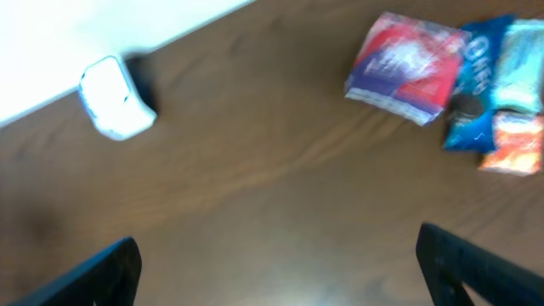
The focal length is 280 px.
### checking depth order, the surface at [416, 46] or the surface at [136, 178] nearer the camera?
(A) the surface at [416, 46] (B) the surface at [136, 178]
A

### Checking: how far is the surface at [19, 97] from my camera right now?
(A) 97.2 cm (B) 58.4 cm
B

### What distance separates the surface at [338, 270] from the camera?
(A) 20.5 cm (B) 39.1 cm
B

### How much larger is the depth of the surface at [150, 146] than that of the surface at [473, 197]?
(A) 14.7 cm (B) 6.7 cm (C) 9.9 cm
A

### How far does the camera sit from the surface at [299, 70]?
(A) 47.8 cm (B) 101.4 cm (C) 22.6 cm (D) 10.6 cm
A

